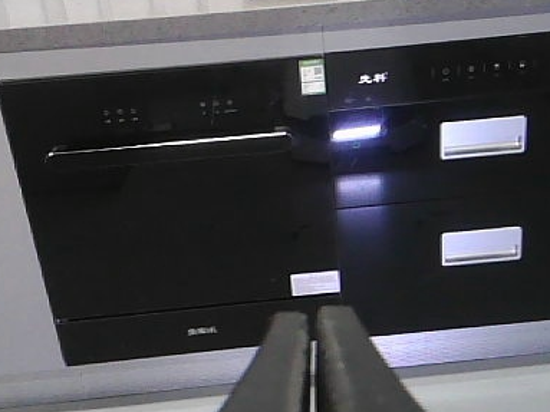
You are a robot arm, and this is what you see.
Input: What is the distance between the camera and pixel (72, 208)? Round it. Tell me briefly.
Output: The camera depth at pixel (72, 208) is 1.4 meters.
Input: From where this photo was taken, how far away is pixel (464, 62)? Round it. Tell me briefly.
Output: Along the camera's viewing axis, pixel (464, 62) is 1.3 meters out.
Input: Tell me how far into the scene pixel (305, 309) sits, measured from the camera. Round it. Tell me briefly.
Output: Pixel (305, 309) sits 1.5 meters from the camera.
